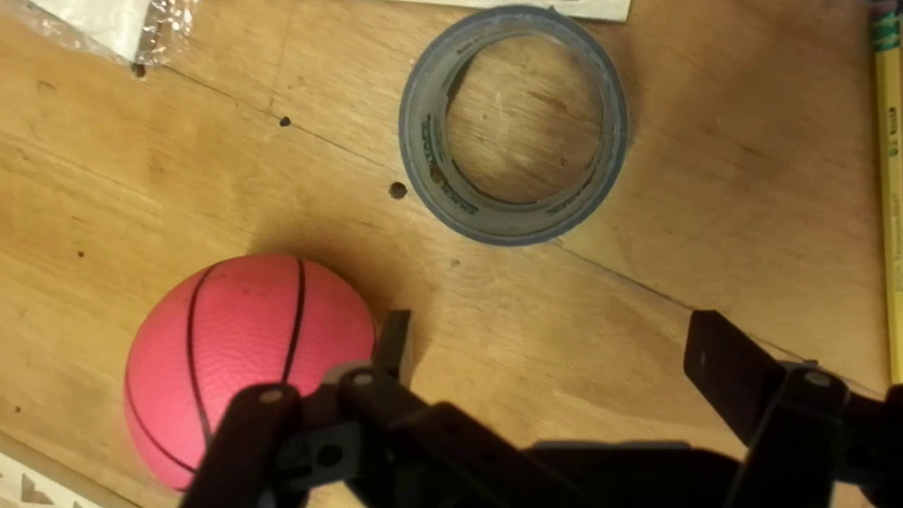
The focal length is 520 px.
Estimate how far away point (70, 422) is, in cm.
40.0
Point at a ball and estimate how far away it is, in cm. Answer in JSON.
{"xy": [264, 319], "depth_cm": 22.6}
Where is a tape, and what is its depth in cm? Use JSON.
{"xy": [494, 221], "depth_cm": 22.8}
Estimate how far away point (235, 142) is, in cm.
28.5
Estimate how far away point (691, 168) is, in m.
0.235
